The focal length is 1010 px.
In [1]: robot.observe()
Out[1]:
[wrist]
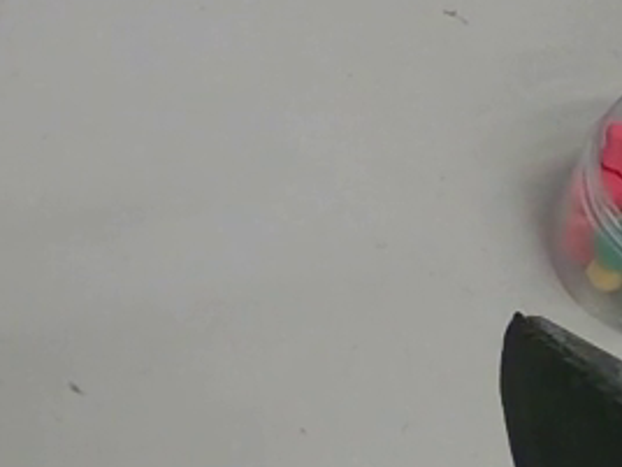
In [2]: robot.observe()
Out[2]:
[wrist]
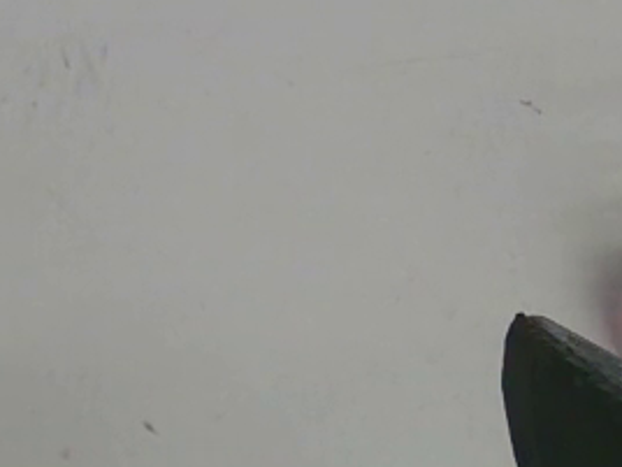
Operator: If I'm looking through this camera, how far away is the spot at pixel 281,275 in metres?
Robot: 0.448 m
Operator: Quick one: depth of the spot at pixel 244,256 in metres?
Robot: 0.453 m
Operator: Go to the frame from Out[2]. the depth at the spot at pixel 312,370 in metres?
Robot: 0.424 m
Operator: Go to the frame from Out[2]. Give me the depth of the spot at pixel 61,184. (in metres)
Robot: 0.475 m
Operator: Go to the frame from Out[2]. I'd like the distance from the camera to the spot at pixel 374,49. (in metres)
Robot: 0.514 m
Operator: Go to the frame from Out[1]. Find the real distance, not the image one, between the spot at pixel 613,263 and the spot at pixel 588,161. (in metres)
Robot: 0.038 m
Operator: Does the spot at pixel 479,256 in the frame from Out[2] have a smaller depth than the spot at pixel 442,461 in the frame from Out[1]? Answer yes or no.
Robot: No
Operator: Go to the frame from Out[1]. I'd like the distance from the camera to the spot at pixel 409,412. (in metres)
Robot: 0.386 m
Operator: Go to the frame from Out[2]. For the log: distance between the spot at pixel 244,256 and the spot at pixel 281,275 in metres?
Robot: 0.019 m
